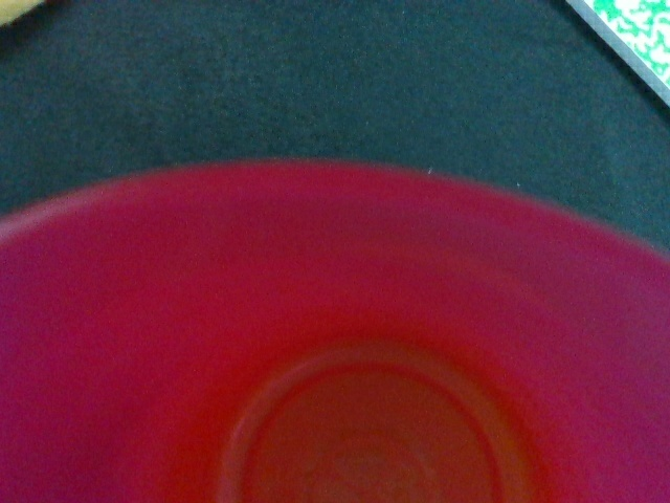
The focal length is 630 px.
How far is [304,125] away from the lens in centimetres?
19.4

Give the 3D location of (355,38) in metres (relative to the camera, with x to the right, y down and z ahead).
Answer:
(0.006, -0.065, 0.194)

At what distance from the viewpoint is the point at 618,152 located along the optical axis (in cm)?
19.2

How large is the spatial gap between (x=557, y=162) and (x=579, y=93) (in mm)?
22

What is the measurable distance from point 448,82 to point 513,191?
0.126 feet

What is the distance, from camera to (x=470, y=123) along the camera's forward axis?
193 mm

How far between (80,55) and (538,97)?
13.9 cm

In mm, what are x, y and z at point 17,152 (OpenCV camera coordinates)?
(-97, -30, 196)

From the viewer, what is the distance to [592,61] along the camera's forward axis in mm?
192

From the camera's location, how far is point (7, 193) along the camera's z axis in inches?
7.70

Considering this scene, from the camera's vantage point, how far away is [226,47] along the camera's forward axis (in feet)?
0.638

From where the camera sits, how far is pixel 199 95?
195 mm

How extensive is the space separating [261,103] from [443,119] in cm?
5.6

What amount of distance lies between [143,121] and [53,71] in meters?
0.031

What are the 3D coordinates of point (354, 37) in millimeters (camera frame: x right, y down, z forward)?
(5, -65, 194)

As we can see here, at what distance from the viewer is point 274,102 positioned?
0.194 metres

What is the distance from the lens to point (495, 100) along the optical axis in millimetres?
193
